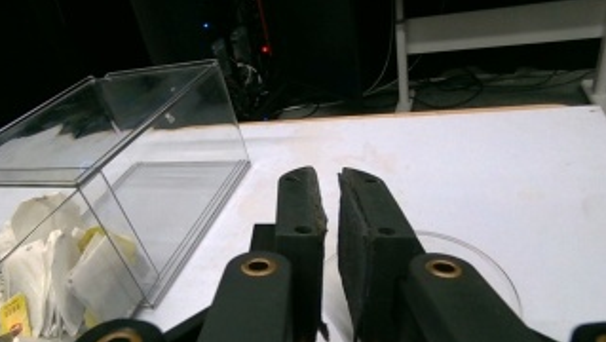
Of point (348, 130) and point (71, 274), the camera is farther from point (348, 130).
In this photo, of point (424, 27) and point (120, 236), the one closer to the camera is point (120, 236).
Point (426, 48) appears at a camera distance of 1.76 metres.
The camera's distance to point (173, 46) comes out to 1.50 metres.
In camera coordinates, point (289, 52) has a depth of 1.96 metres.
Measured point to point, point (71, 274) and point (424, 27) are 1.74 metres apart.
